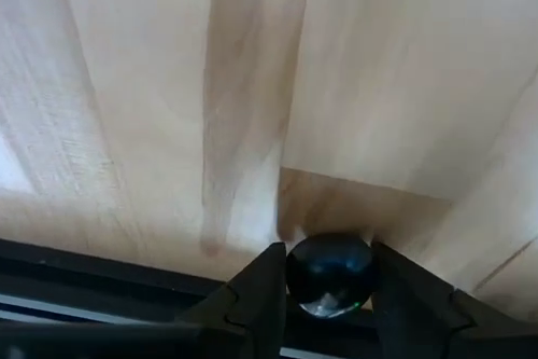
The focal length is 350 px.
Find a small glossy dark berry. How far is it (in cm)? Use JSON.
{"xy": [326, 282], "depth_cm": 8.7}
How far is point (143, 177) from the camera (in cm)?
8.1
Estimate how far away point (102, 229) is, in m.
0.096
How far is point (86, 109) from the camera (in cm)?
7.1
